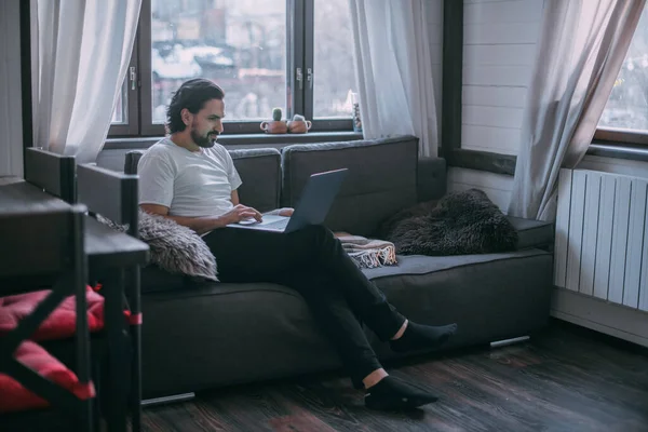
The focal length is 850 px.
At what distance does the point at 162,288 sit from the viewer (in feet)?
9.45

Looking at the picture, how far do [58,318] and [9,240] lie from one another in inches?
23.5

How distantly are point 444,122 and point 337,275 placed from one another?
1.76 m

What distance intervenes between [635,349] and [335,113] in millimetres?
1915

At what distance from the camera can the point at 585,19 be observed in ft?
12.0

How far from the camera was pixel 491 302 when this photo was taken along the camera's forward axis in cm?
359

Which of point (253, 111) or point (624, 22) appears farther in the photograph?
point (253, 111)

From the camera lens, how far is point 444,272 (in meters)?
3.46

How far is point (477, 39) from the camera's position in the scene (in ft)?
14.4

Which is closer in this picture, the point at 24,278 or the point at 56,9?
the point at 24,278

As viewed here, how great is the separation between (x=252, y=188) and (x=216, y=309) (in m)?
0.80

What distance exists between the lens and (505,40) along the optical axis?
419 cm

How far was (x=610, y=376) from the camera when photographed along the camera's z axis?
3.30 m

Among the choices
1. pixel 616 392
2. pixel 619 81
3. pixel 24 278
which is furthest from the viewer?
pixel 619 81

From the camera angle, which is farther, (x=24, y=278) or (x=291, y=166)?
(x=291, y=166)

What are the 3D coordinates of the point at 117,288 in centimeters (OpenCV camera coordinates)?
(-45, 16, 183)

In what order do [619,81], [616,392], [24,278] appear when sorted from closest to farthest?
1. [24,278]
2. [616,392]
3. [619,81]

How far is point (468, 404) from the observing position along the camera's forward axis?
2.98m

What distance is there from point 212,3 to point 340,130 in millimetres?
946

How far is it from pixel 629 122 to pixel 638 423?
142cm

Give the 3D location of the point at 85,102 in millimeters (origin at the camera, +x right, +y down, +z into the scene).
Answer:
(-974, -466, 3479)

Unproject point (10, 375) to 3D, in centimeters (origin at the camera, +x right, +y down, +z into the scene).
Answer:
(-57, 29, 154)

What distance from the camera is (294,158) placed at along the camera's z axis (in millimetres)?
3734
